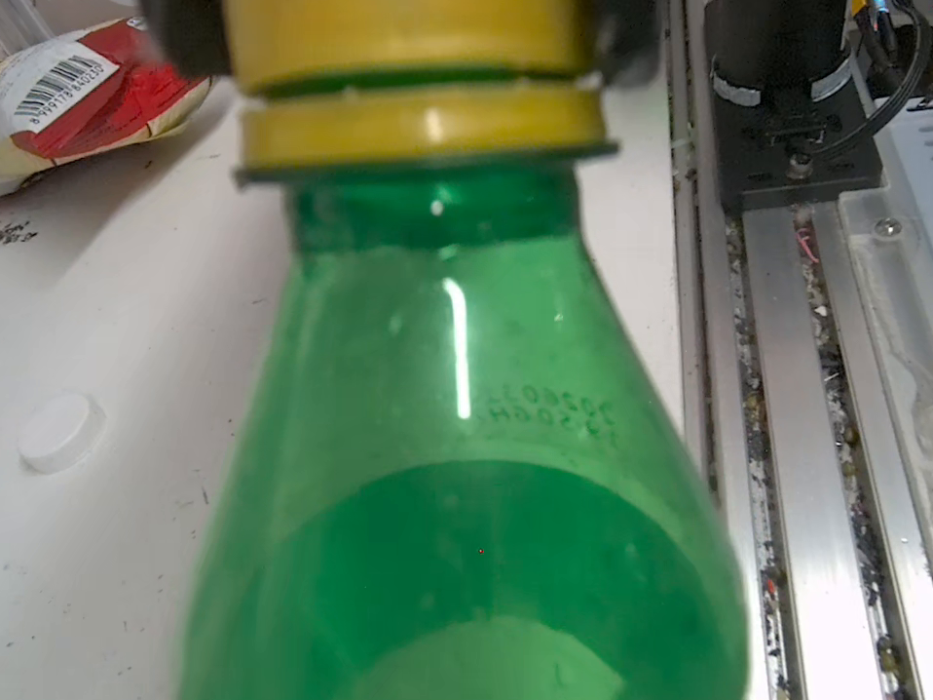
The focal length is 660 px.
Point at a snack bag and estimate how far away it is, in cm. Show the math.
Position in the image: (86, 96)
Endpoints: (42, 43), (83, 156)
Size in pixels = √((83 − 42)² + (156 − 43)²) = 120 px
Actual size ≈ 7.7 cm
Distance = focal length × actual size / size in pixels = 660 × 7.7 / 120 = 42.4 cm
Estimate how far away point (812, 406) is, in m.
0.252
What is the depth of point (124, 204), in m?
0.488
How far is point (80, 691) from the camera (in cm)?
25.0
